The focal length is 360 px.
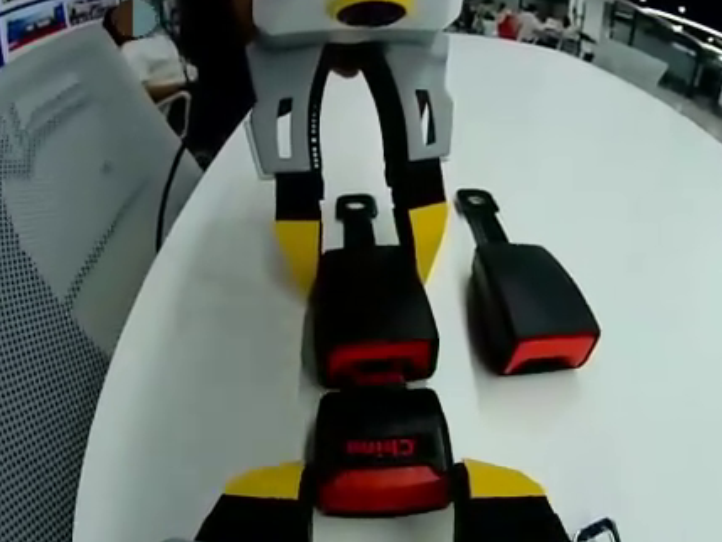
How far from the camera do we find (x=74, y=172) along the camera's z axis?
0.197 meters

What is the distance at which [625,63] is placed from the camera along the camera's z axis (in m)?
1.050

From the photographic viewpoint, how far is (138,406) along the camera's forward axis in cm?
15.7

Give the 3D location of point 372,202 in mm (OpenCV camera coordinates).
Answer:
(9, -52, 267)

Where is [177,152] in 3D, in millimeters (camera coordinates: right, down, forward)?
(-175, -115, 297)

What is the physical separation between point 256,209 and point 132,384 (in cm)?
16.6

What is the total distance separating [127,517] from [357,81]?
0.636 m

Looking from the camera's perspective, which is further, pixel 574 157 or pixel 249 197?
pixel 574 157

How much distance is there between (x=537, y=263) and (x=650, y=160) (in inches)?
15.57

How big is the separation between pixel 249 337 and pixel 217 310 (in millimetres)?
32

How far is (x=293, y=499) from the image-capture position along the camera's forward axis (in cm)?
7.9

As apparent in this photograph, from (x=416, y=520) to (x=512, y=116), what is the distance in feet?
1.576

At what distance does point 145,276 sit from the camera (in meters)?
0.249

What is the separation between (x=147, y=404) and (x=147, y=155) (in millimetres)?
216

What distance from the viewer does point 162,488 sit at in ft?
0.412

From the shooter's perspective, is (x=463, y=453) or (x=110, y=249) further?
(x=110, y=249)

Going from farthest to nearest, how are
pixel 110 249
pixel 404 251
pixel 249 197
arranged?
pixel 249 197, pixel 110 249, pixel 404 251

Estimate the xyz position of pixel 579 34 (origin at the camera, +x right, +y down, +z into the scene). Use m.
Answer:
(2.921, -3.287, 3.377)

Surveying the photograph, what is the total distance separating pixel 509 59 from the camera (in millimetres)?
790

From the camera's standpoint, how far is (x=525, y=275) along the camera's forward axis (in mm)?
173

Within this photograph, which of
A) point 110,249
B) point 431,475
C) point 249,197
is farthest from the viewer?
point 249,197

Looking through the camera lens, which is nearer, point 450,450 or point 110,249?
point 450,450

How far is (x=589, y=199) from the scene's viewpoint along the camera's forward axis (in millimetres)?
282
